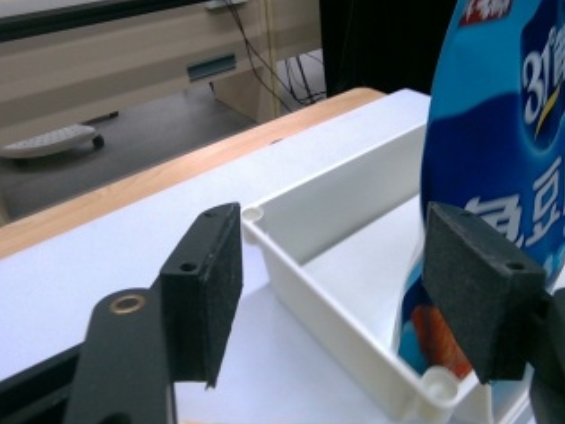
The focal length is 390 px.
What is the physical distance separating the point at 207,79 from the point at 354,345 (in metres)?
1.50

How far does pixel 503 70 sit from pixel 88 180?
176.0 centimetres

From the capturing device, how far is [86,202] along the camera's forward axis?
0.50 metres

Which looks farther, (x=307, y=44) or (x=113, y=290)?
(x=307, y=44)

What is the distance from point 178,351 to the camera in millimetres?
76

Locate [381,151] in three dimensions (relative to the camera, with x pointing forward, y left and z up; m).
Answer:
(0.367, -0.094, 0.057)

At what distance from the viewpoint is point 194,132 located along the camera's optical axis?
1.94 meters

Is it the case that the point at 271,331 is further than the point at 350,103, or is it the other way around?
the point at 350,103

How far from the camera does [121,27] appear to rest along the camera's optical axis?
4.254 ft

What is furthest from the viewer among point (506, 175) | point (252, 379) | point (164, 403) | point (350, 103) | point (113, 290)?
point (350, 103)

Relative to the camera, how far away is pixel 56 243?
1.366ft

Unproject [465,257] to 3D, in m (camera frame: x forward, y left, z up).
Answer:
(0.082, -0.039, -0.010)

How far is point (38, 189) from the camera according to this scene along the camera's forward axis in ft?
5.36

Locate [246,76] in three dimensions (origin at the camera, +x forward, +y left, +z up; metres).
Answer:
(1.845, 0.168, 0.641)

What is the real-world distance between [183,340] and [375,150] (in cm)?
31.6

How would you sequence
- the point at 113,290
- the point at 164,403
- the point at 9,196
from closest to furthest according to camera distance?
the point at 164,403 → the point at 113,290 → the point at 9,196

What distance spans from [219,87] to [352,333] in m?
2.08

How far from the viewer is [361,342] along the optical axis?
0.723 ft

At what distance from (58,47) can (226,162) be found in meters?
1.04

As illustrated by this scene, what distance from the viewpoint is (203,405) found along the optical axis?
0.27 m

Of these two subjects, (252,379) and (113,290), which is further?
(113,290)

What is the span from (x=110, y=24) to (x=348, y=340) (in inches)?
54.18

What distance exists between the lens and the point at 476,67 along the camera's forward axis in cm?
14.2
